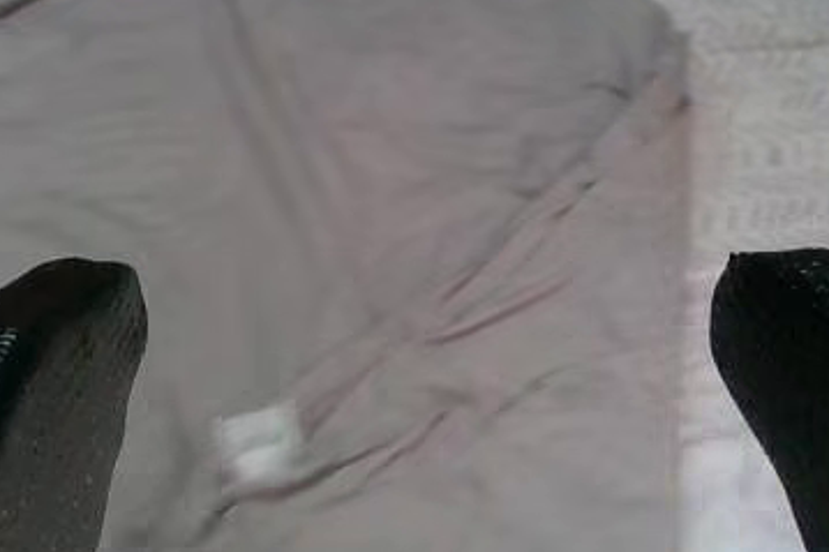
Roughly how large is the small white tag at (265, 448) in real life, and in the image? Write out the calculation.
True size ~ 3.8 cm
Edge pixels: (223, 459), (301, 439)
Size in pixels = sqrt((301 - 223)**2 + (459 - 439)**2) = 81 px
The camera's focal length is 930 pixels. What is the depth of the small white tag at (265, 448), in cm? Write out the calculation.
Distance from the camera = focal length * true size / size in pixels = 930 * 3.8 / 81 = 43.6 cm
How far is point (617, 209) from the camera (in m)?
0.602
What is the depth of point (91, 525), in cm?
8.8
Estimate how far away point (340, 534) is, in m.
0.394
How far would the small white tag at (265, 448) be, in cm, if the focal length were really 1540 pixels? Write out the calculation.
Distance from the camera = focal length * true size / size in pixels = 1540 * 3.8 / 81 = 72.2 cm
